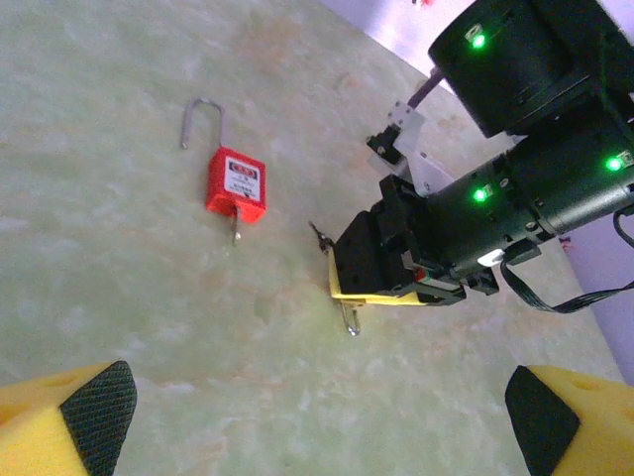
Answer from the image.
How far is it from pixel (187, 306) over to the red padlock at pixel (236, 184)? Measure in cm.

9.0 centimeters

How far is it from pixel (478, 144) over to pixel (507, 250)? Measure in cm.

54.0 centimeters

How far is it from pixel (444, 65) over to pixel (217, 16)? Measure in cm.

28.1 centimeters

